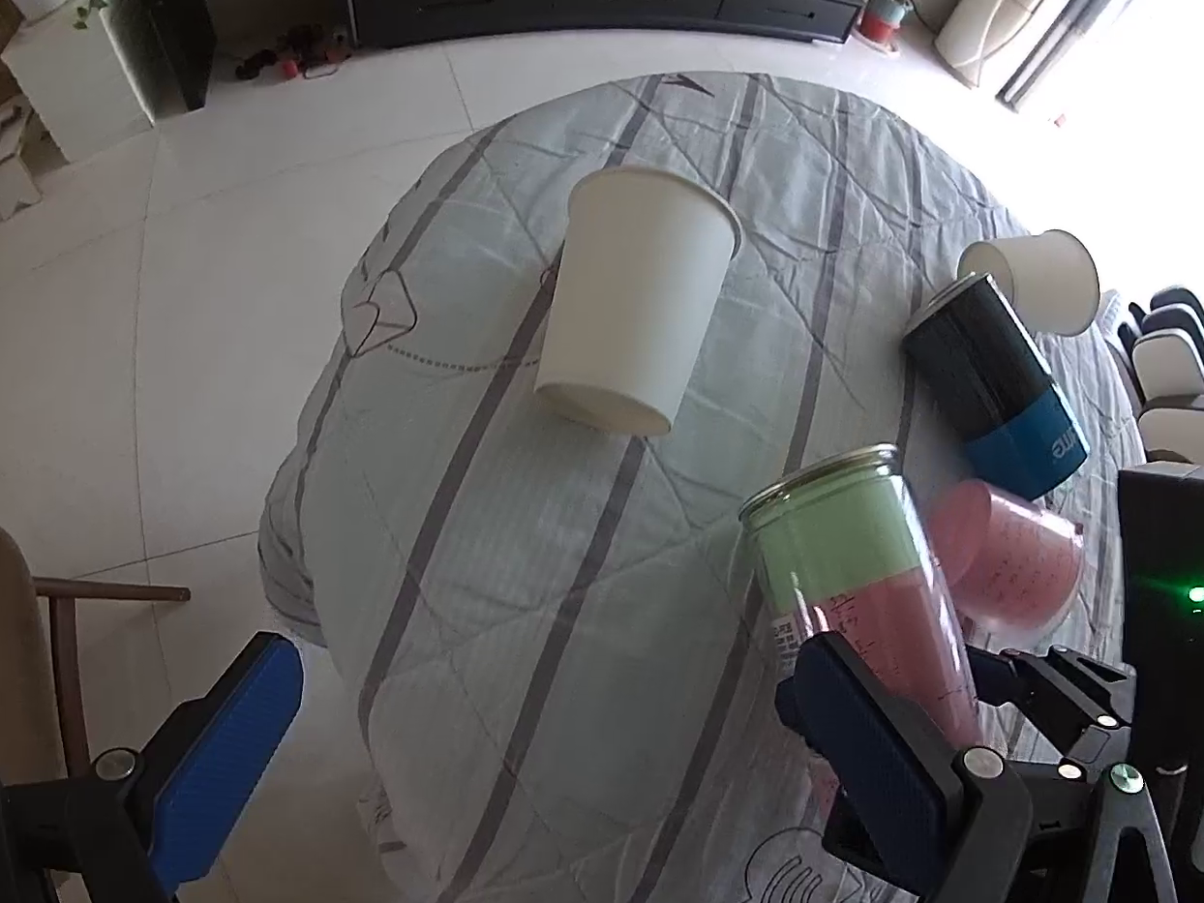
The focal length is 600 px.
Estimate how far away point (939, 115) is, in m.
1.484
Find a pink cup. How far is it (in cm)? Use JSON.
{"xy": [1011, 559], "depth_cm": 19.4}
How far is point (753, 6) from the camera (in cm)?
130.5
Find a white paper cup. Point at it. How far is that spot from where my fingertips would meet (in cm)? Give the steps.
Where the fingertips would meet: at (542, 620), depth ≈ 13.1 cm
White paper cup: at (651, 240), depth ≈ 20.0 cm
Ahead = object depth − fingertip depth = 20.0 − 13.1 = 6.9 cm
Right of the fingertips ≈ 3.9 cm
Down from the fingertips ≈ -11.5 cm
Straight-line distance = √(ahead² + right² + down²) = √(6.9² + 3.9² + (-11.5)²) = 14.0 cm
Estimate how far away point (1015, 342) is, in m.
0.217
